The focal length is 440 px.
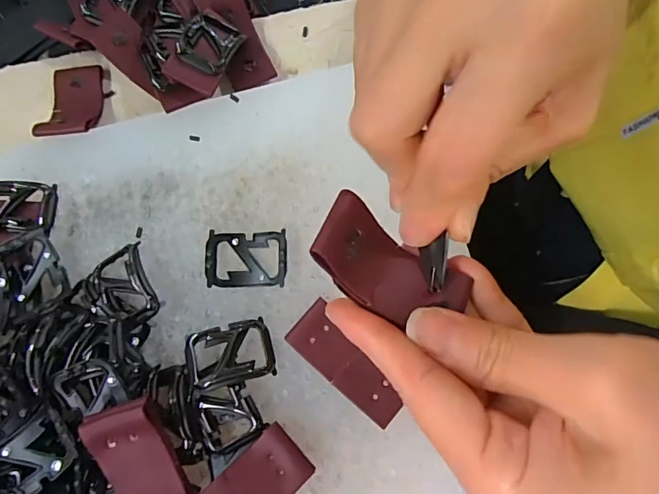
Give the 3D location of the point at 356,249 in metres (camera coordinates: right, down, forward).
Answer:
(0.009, 0.001, 0.147)

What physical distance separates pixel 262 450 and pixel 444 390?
10.3cm

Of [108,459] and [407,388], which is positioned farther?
[108,459]

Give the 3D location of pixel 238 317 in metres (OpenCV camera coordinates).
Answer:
(-0.045, 0.035, 0.218)

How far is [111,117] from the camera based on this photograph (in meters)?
0.27

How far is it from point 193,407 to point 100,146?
0.485 feet

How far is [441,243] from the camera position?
15.1 cm

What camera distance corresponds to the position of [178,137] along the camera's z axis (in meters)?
0.24

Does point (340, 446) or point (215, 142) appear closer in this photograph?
point (340, 446)

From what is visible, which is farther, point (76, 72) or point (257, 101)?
point (76, 72)

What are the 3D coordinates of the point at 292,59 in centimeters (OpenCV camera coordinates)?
(-2.3, -11.5, 27.2)

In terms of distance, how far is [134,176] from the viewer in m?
0.24

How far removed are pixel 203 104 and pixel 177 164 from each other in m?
0.04

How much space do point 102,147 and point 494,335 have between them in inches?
8.62

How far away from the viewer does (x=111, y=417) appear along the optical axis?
0.18 meters

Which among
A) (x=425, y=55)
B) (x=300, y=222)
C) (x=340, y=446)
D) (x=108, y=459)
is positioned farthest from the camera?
(x=300, y=222)

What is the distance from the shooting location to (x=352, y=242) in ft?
0.48

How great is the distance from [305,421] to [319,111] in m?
0.16

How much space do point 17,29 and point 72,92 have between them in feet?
0.32

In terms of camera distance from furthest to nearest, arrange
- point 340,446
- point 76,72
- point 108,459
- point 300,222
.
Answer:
1. point 76,72
2. point 300,222
3. point 340,446
4. point 108,459

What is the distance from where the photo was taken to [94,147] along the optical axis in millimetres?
241

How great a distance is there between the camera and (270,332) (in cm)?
21.7

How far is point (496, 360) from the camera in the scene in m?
0.13
